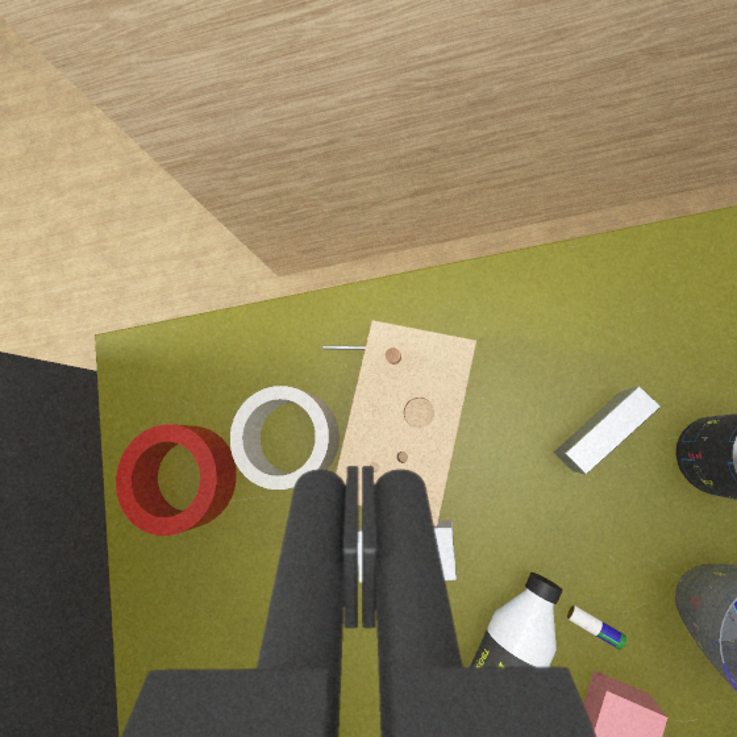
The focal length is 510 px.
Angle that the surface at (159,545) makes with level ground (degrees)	0
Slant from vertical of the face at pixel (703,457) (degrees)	0
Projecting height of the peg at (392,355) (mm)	11
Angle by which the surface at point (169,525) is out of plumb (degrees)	90
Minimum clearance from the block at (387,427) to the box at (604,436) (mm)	96
